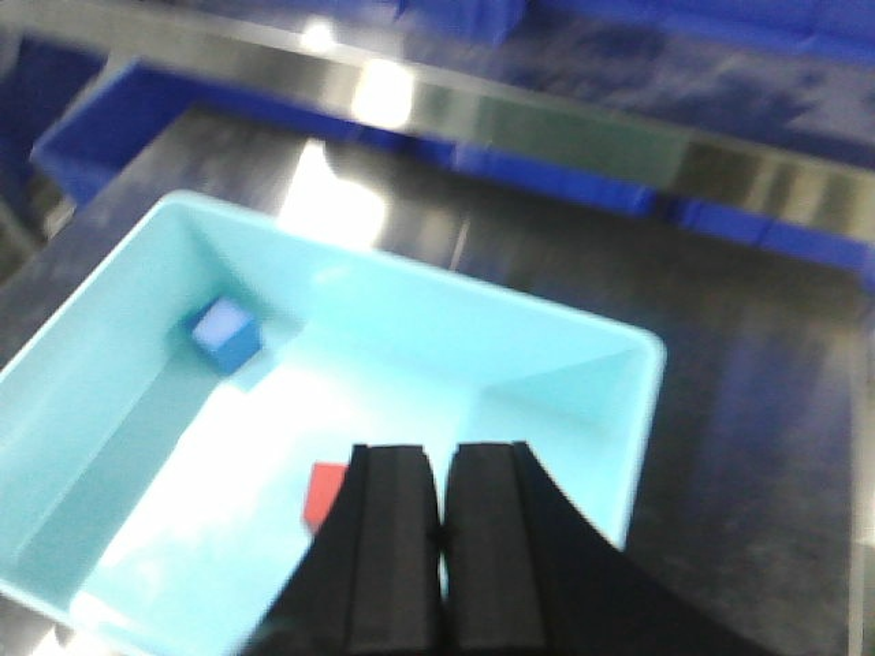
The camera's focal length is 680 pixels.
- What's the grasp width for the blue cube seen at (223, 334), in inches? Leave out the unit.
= 1.6
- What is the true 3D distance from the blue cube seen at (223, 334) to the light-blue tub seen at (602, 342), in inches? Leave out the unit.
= 9.8
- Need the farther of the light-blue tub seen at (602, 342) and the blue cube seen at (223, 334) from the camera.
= blue cube
